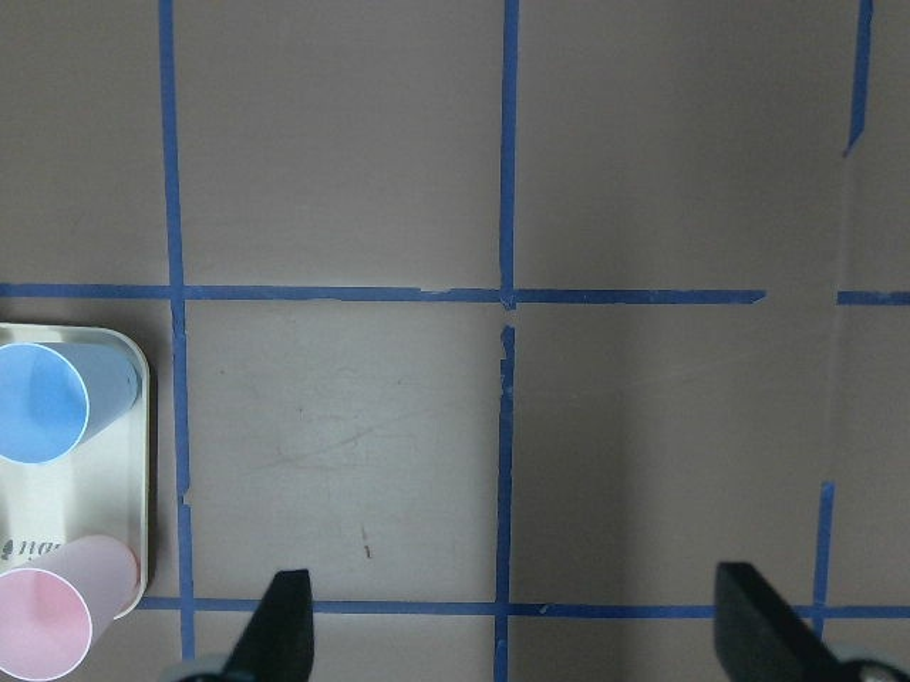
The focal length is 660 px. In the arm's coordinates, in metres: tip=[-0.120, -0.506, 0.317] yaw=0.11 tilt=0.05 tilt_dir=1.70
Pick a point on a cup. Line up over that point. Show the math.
Cup: at (64, 391)
Spot straight below the gripper: (480, 391)
Gap right in the picture ~ -0.292 m
Gap up in the picture ~ 0.010 m
Picture right, in the arm's axes = (cos(yaw), sin(yaw)) = (cos(0.11), sin(0.11)) = (0.994, 0.110)
Picture up, in the arm's axes = (-sin(yaw), cos(yaw)) = (-0.110, 0.994)
Move = gap right * picture right + gap up * picture up = -0.292 * (0.994, 0.110) + 0.010 * (-0.110, 0.994) = (-0.291, -0.022) m
Target = tip + move = (-0.120, -0.506) + (-0.291, -0.022) = (-0.411, -0.528) m
Length of the move = sqrt((-0.291)**2 + (-0.022)**2) = 0.292 m
Lined up before the move (within 0.02 m)? 0.292 >= 0.02, so no
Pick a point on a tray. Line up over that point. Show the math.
Tray: at (90, 490)
Spot straight below the gripper: (480, 391)
Gap right in the picture ~ -0.295 m
Gap up in the picture ~ -0.070 m
Picture right, in the arm's axes = (cos(yaw), sin(yaw)) = (cos(0.11), sin(0.11)) = (0.994, 0.110)
Picture up, in the arm's axes = (-sin(yaw), cos(yaw)) = (-0.110, 0.994)
Move = gap right * picture right + gap up * picture up = -0.295 * (0.994, 0.110) + (-0.070) * (-0.110, 0.994) = (-0.286, -0.102) m
Target = tip + move = (-0.120, -0.506) + (-0.286, -0.102) = (-0.406, -0.608) m
Length of the move = sqrt((-0.286)**2 + (-0.102)**2) = 0.304 m
Lined up before the move (within 0.02 m)? 0.304 >= 0.02, so no
